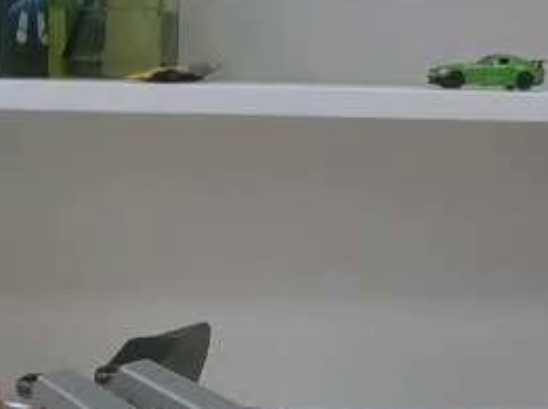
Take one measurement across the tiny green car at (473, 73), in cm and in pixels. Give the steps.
True size ≈ 8.3 cm
Opposite edges: (427, 73), (544, 73)
Size in the image = 544 - 427 = 117 px
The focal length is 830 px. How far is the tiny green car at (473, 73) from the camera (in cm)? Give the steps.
Depth = focal length · true size / size in the image = 830 · 8.3 / 117 = 58.9 cm
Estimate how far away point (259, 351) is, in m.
0.78
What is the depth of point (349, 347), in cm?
77.9
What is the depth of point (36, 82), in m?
0.51
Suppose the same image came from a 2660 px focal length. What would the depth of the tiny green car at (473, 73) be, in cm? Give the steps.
Depth = focal length · true size / size in the image = 2660 · 8.3 / 117 = 188.7 cm
